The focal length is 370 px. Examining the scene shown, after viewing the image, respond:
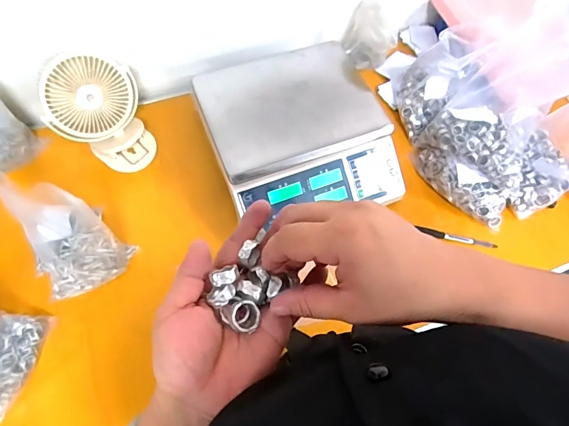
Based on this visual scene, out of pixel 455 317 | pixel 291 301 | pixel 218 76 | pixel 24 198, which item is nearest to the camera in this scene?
pixel 455 317

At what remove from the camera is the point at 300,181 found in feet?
1.99

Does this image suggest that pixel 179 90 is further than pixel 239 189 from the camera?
Yes

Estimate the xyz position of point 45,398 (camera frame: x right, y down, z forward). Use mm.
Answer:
(-333, 259, 518)

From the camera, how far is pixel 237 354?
0.24 m

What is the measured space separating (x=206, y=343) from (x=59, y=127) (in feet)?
1.70

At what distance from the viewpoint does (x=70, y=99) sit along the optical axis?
59.0 cm

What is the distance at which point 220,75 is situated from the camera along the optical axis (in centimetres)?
63.1

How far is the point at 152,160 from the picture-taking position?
688 millimetres

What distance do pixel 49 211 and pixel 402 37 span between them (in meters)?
0.78

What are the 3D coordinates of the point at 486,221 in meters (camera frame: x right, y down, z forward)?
(0.356, 0.015, 0.654)

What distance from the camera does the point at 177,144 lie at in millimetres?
693

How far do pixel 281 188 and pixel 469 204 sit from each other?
1.093ft

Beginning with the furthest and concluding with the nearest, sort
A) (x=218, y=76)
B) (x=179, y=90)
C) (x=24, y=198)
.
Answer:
1. (x=179, y=90)
2. (x=218, y=76)
3. (x=24, y=198)

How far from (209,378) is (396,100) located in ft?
2.26

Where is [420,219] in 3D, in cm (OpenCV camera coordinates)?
(25.6, 1.2, 69.9)

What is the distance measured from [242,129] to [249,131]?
0.01 meters

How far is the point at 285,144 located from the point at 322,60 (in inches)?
7.51

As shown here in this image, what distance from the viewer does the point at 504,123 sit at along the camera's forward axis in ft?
2.07

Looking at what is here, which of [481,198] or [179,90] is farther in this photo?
[179,90]

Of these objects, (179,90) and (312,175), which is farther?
(179,90)

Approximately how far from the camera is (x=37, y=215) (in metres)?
0.53

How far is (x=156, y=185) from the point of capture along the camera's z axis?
668 mm
